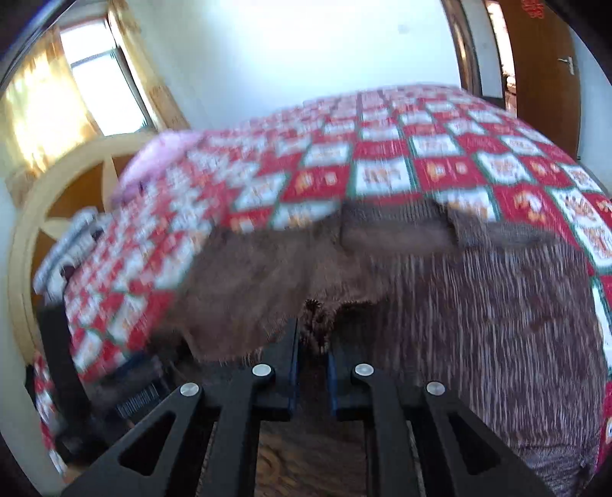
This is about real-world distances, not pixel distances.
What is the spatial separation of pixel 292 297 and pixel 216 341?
3.06 inches

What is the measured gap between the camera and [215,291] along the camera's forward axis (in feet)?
0.734

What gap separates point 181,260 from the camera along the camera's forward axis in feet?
1.083

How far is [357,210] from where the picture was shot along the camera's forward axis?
0.251m

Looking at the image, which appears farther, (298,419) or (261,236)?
(261,236)

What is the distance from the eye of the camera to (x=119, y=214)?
0.872m

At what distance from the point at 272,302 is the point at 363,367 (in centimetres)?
12.8

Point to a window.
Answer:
(103,88)

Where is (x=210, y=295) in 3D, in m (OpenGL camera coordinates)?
(-0.099, -0.033, -0.222)

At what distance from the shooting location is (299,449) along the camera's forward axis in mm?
114

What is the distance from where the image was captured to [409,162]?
0.307 m

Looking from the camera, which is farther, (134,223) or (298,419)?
(134,223)

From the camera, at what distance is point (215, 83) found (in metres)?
1.704

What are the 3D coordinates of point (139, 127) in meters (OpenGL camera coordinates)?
(-1.359, 1.095, -1.288)

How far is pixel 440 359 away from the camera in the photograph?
0.123 meters

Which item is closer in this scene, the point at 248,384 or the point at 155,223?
the point at 248,384

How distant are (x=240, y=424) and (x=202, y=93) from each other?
107.33 inches

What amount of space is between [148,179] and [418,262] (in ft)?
4.313
